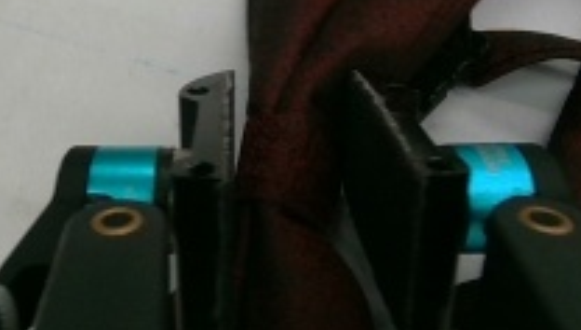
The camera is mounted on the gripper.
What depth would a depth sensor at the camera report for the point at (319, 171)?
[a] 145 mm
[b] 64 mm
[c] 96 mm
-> [c]
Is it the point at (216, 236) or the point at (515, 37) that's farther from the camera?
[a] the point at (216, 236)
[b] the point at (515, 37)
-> [b]
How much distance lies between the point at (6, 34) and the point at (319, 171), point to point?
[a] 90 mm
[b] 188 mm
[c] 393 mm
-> [a]
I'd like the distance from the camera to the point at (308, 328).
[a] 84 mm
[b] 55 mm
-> [a]
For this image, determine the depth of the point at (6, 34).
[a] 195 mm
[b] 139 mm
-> [b]
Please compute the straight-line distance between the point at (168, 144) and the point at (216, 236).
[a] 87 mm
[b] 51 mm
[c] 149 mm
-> [b]
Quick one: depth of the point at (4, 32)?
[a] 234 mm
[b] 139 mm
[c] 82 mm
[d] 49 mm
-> [b]
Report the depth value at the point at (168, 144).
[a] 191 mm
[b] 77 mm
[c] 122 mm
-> [c]
